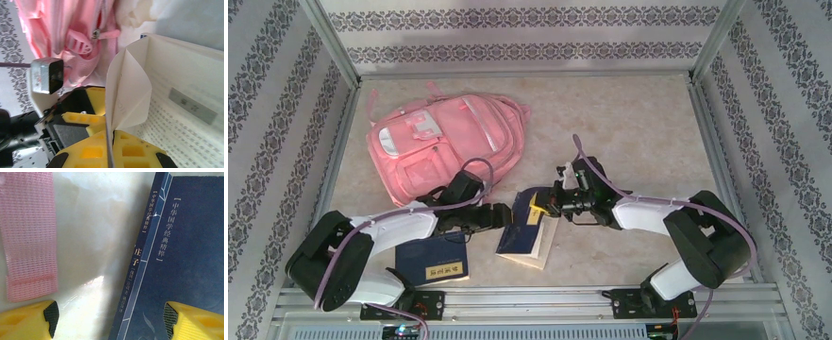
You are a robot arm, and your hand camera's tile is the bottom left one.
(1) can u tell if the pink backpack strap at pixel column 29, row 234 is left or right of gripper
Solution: left
